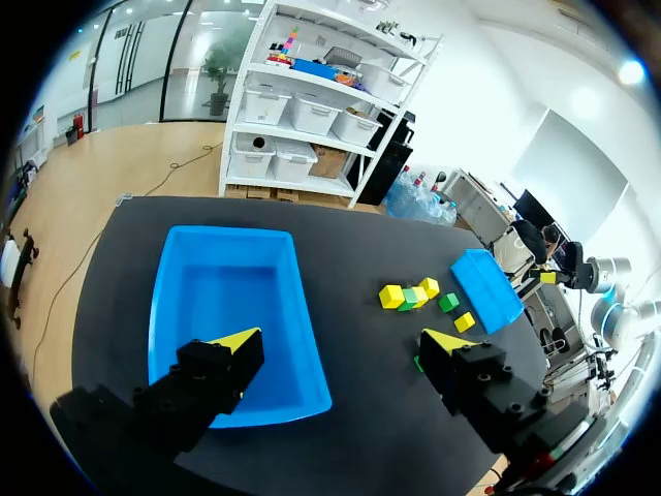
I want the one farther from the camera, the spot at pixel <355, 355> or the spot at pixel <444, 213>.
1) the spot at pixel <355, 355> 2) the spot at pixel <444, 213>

2

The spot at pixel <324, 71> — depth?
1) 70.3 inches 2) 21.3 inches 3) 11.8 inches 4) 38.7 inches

4

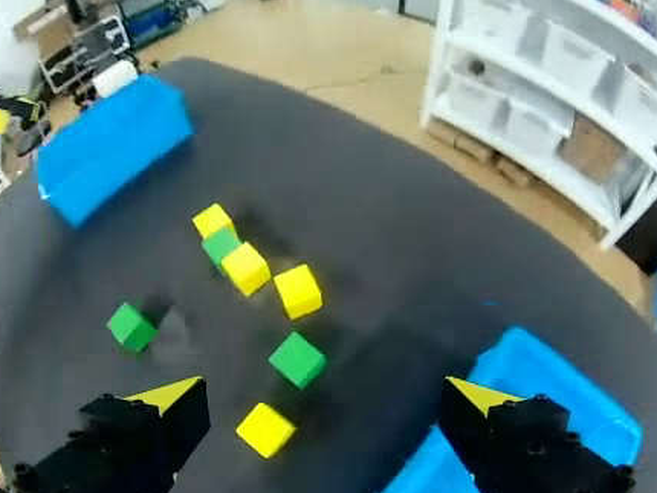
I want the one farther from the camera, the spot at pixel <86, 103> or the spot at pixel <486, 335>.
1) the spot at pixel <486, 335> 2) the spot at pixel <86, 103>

2

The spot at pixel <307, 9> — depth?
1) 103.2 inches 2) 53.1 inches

1

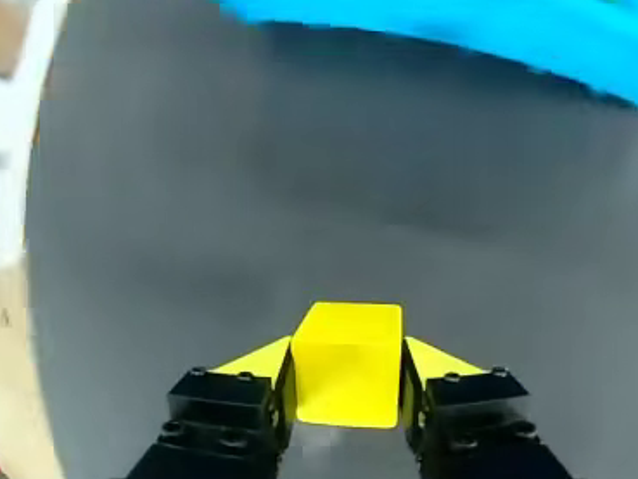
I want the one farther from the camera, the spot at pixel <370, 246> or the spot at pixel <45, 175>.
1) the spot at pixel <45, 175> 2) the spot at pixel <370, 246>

1

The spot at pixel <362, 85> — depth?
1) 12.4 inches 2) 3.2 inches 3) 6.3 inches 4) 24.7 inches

3

